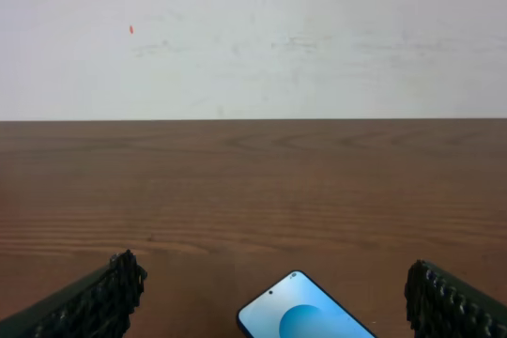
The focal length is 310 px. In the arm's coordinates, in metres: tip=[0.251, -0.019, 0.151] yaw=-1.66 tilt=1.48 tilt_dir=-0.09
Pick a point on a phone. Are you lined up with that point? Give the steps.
Phone: at (295, 311)
Where the gripper would land, going straight down: below the picture
Offset right in the picture ≈ 0.021 m
Offset up in the picture ≈ 0.090 m
Picture right, in the arm's axes = (cos(yaw), sin(yaw)) = (cos(-1.66), sin(-1.66)) = (-0.089, -0.996)
Picture up, in the arm's axes = (-sin(yaw), cos(yaw)) = (0.996, -0.089)
Move = offset right × picture right + offset up × picture up = 0.021 × (-0.089, -0.996) + 0.090 × (0.996, -0.089) = (0.088, -0.029) m
Target = tip + move = (0.251, -0.019) + (0.088, -0.029) = (0.339, -0.048) m
Length of the move = √(0.088² + (-0.029)²) = 0.093 m
Lined up (within 0.02 m)? 0.093 ≥ 0.02, so no
